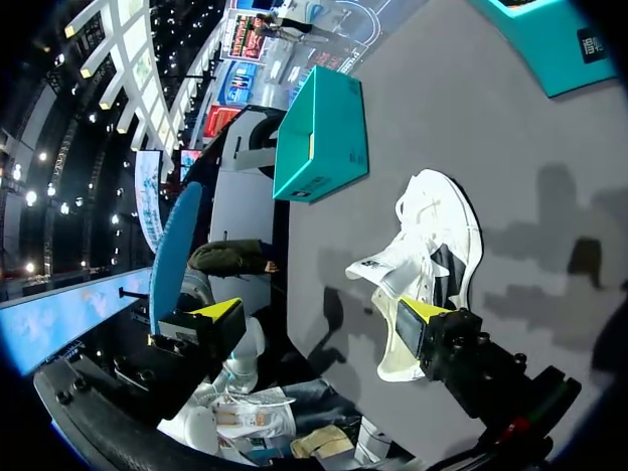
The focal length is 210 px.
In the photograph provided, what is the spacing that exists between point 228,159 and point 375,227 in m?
2.595

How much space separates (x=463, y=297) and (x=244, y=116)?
126.38 inches

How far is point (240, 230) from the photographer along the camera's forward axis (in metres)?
2.527

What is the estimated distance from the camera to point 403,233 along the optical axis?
0.244m

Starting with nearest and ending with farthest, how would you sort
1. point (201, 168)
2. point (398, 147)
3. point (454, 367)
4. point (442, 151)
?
point (454, 367), point (442, 151), point (398, 147), point (201, 168)

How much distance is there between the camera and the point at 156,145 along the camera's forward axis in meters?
5.076

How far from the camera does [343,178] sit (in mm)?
509

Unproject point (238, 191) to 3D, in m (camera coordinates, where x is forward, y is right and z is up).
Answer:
(2.536, -0.961, 0.545)

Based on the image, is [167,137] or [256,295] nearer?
[256,295]

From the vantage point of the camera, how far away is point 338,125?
1.422ft

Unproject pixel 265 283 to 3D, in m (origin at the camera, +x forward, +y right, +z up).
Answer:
(2.595, -0.615, -0.603)

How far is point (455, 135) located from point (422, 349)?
1.036 ft

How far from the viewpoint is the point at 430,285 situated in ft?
0.652

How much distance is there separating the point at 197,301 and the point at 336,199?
44.4 cm

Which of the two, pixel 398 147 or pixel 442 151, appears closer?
pixel 442 151

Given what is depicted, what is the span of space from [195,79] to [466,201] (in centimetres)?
871.9

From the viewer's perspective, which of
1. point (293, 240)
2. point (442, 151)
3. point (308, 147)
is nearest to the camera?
point (442, 151)

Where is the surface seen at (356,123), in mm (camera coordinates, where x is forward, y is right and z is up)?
(457, 102, 270)

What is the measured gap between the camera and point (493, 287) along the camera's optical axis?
194 mm

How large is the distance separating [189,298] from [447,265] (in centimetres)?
38.8

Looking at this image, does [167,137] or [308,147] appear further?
[167,137]

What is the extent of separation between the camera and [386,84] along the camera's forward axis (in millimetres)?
383

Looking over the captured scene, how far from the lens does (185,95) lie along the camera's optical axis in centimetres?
521.6
